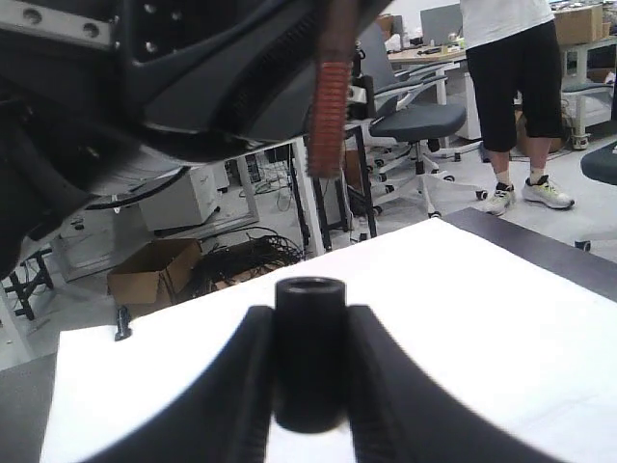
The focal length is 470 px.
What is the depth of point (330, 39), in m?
0.110
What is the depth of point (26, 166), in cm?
22.1
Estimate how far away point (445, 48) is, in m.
3.274
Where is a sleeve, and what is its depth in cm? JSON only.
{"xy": [310, 358], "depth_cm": 10.5}
